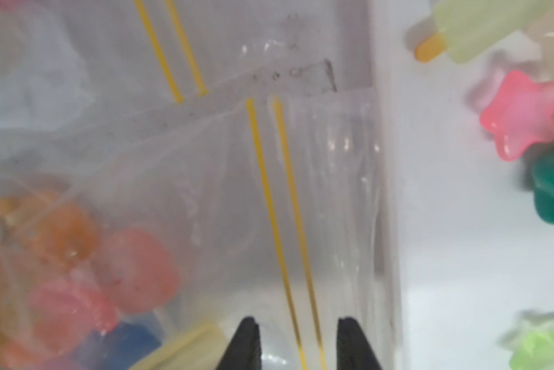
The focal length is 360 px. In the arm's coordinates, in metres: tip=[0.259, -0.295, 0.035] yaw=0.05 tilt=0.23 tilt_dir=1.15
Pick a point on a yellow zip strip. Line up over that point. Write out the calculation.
Yellow zip strip: at (141, 11)
Spot straight below the gripper: (301, 300)
Error right in the picture ~ -0.036 m
Error up in the picture ~ 0.078 m
Picture right, in the arm's axes = (cos(yaw), sin(yaw)) = (cos(0.05), sin(0.05)) = (0.999, 0.050)
Picture up, in the arm's axes = (-sin(yaw), cos(yaw)) = (-0.050, 0.999)
Move = error right * picture right + error up * picture up = -0.036 * (0.999, 0.050) + 0.078 * (-0.050, 0.999) = (-0.040, 0.076) m
Target = tip + move = (0.259, -0.295) + (-0.040, 0.076) = (0.219, -0.219) m
Length of the move = sqrt((-0.040)**2 + 0.076**2) = 0.086 m
Lined up already (within 0.02 m)? 0.086 >= 0.02, so no
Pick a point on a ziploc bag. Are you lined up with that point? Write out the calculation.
Ziploc bag: at (85, 256)
Spot straight below the gripper: (301, 300)
Error right in the picture ~ -0.057 m
Error up in the picture ~ 0.021 m
Picture right, in the arm's axes = (cos(yaw), sin(yaw)) = (cos(0.05), sin(0.05)) = (0.999, 0.050)
Picture up, in the arm's axes = (-sin(yaw), cos(yaw)) = (-0.050, 0.999)
Move = error right * picture right + error up * picture up = -0.057 * (0.999, 0.050) + 0.021 * (-0.050, 0.999) = (-0.058, 0.018) m
Target = tip + move = (0.259, -0.295) + (-0.058, 0.018) = (0.201, -0.277) m
Length of the move = sqrt((-0.058)**2 + 0.018**2) = 0.061 m
Lined up (within 0.02 m)? 0.061 >= 0.02, so no
